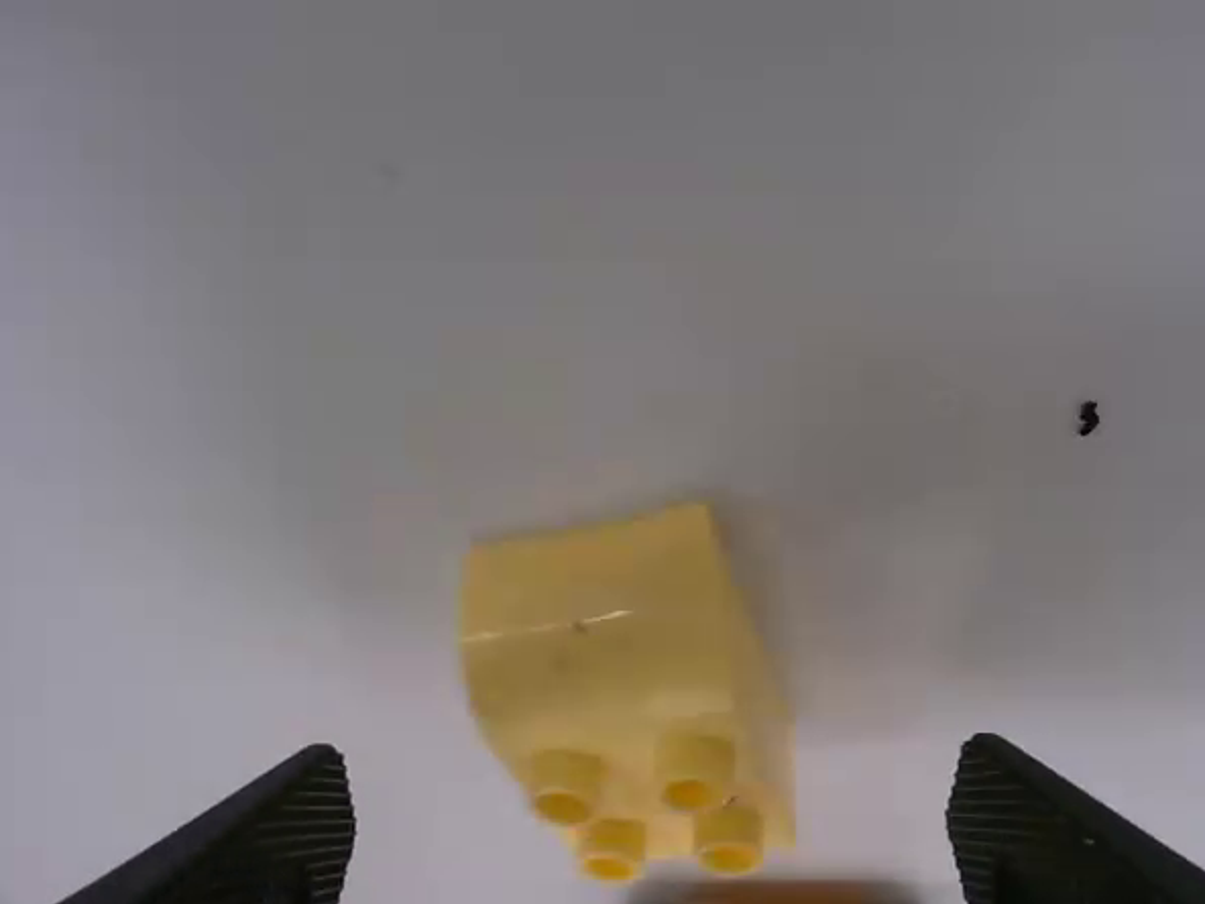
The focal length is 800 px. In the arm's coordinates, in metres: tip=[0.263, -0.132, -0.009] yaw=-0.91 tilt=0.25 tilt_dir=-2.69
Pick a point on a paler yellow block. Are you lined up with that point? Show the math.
Paler yellow block: at (611, 672)
Going straight down, the gripper lands at: (654, 784)
Offset right in the image ≈ -0.005 m
Offset up in the image ≈ 0.015 m
Image right, in the arm's axes = (cos(yaw), sin(yaw)) = (cos(-0.91), sin(-0.91)) = (0.614, -0.790)
Image up, in the arm's axes = (-sin(yaw), cos(yaw)) = (0.790, 0.614)
Move = offset right × image right + offset up × image up = -0.005 × (0.614, -0.790) + 0.015 × (0.790, 0.614) = (0.009, 0.013) m
Target = tip + move = (0.263, -0.132) + (0.009, 0.013) = (0.272, -0.119) m
Length of the move = √(0.009² + 0.013²) = 0.016 m
Lined up (within 0.02 m)? 0.016 < 0.02, so yes
